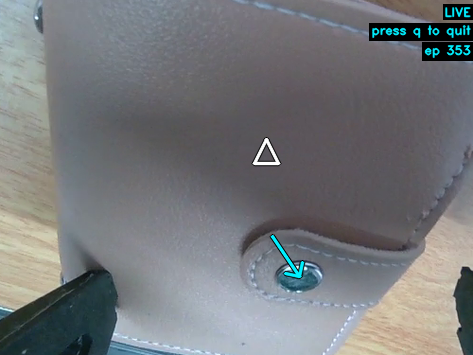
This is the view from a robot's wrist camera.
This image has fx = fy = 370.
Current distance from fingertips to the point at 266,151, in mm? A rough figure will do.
about 47mm
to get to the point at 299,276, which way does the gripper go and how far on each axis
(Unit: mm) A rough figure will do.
right by 3mm, up by 14mm, back by 10mm
